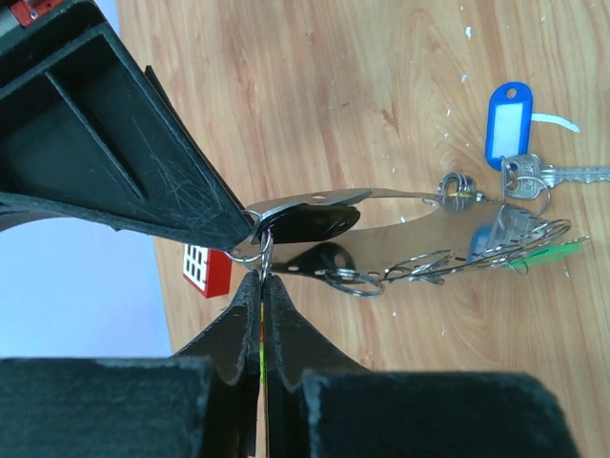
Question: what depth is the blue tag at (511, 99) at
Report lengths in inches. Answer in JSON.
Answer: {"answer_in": 8.9}

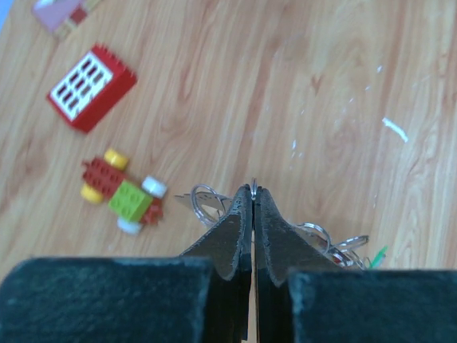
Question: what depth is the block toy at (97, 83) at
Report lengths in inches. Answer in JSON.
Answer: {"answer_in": 16.5}

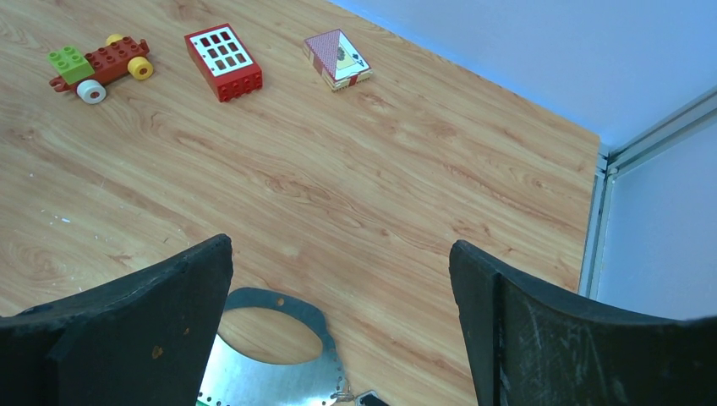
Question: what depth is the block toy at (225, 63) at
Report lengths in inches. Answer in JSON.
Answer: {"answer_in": 18.6}

